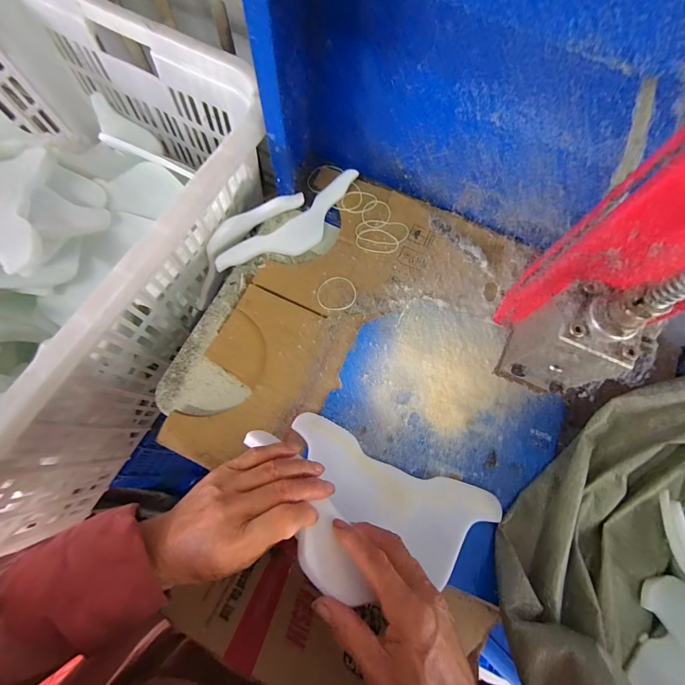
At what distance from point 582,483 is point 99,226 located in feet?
2.371

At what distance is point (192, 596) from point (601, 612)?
418mm

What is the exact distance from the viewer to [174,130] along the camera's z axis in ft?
2.124

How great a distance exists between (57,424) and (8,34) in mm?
680

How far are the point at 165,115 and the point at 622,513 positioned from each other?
35.89 inches

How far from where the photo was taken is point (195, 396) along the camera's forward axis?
463mm

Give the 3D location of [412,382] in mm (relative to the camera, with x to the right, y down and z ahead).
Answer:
(93, 53, 463)

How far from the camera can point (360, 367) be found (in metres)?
0.468

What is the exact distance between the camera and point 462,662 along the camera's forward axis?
0.249m

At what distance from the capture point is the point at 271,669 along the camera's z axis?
12.60 inches

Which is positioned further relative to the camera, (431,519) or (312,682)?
(431,519)

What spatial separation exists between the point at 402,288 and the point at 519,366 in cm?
32.9

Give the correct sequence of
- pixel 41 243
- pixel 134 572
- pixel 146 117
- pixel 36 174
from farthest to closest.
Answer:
pixel 146 117 > pixel 36 174 > pixel 41 243 > pixel 134 572

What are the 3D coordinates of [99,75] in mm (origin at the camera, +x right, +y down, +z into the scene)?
(-425, -468, 605)

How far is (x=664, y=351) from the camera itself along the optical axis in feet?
1.626

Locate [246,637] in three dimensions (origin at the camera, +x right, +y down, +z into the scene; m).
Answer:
(-0.093, 0.287, 0.338)

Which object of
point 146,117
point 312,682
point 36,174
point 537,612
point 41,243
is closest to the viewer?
point 312,682

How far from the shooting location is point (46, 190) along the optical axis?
49.5 cm

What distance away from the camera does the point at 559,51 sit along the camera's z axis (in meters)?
0.334

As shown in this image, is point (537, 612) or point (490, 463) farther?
point (490, 463)

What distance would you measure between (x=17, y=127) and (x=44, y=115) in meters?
0.058

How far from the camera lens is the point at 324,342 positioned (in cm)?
48.0

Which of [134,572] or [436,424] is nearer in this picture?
[134,572]
